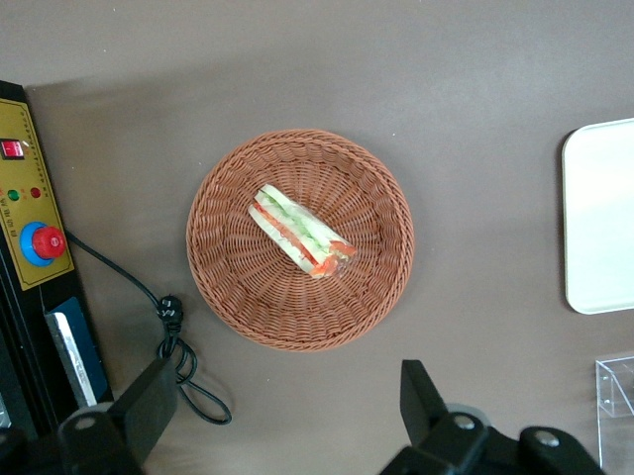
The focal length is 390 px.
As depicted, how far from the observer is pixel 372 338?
577 mm

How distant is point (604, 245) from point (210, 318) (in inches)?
22.65

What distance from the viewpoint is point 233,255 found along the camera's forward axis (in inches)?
21.50

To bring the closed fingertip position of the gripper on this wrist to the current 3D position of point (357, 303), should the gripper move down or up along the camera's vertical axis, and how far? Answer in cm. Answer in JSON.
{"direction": "down", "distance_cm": 3.3}

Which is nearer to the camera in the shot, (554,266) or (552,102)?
(552,102)

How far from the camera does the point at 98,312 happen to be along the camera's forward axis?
0.579 m

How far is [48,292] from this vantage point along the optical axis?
50.0 centimetres

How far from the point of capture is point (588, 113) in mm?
505

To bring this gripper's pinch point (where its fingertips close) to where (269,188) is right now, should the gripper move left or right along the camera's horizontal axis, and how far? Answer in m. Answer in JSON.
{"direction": "left", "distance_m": 0.052}

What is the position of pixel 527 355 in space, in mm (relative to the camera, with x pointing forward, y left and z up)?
(575, -313, -171)

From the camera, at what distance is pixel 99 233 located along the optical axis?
0.555m

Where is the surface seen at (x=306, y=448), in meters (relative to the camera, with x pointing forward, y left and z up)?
(0.618, 0.021, -0.333)

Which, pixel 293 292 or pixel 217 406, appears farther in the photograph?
pixel 217 406

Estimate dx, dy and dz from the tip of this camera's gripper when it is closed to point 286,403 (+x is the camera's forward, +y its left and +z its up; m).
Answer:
(0.439, 0.040, -0.200)

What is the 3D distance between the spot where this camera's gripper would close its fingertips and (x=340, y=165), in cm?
37.5

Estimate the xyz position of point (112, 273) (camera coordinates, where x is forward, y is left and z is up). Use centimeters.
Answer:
(56.7, 30.7, -4.6)

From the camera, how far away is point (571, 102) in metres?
0.503

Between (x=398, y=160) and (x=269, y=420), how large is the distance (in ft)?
1.459

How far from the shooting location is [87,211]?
549mm

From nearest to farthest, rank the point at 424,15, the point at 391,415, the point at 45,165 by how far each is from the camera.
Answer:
the point at 424,15 → the point at 45,165 → the point at 391,415

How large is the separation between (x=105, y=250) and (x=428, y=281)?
473mm

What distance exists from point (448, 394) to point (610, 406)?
0.815 ft

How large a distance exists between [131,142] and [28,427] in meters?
0.379

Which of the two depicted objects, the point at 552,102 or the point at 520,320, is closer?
the point at 552,102

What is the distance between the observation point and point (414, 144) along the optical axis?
51.8 centimetres

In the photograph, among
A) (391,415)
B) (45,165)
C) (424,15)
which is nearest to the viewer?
(424,15)

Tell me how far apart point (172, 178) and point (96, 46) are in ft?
0.640
